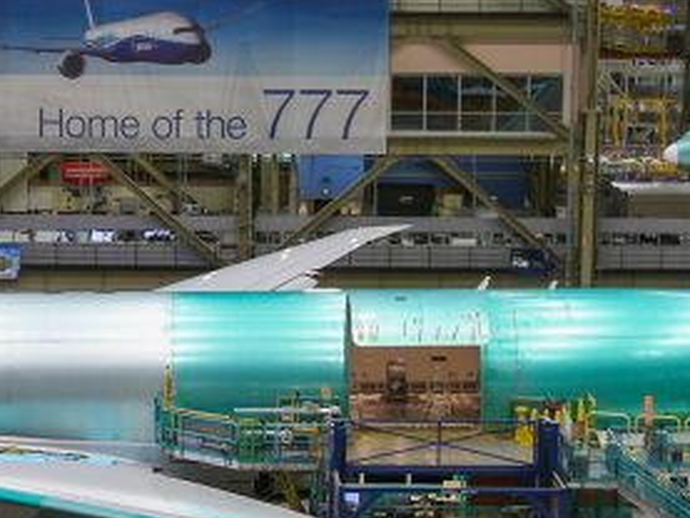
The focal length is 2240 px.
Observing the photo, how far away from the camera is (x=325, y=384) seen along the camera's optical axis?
37660 millimetres

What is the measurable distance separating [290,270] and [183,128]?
23.0 ft

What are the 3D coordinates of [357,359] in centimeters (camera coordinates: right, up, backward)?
(20, -165, -3673)

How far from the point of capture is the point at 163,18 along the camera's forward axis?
49.9 metres

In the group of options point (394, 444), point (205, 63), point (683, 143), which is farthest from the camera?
point (683, 143)

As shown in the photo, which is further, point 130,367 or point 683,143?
point 683,143

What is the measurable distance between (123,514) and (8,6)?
67.4ft

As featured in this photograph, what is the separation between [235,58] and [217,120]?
4.69 ft

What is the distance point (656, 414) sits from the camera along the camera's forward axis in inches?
1491

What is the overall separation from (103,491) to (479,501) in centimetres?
673

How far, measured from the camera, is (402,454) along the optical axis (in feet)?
115

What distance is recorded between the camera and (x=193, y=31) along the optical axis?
4997cm

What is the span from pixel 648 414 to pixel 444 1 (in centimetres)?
1605

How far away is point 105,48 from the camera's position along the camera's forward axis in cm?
4991

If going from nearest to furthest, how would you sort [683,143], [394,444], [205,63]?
[394,444] → [205,63] → [683,143]

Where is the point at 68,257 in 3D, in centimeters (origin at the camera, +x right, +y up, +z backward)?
(-633, 4, -5105)

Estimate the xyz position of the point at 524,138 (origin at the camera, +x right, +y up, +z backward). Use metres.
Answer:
(4.00, 2.70, -51.33)

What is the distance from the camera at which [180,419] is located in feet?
122

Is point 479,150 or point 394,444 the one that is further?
point 479,150

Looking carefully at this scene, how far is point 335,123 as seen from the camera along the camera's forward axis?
5055cm

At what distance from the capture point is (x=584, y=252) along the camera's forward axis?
51799 mm

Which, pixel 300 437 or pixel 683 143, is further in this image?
pixel 683 143

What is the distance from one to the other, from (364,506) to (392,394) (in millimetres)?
2082
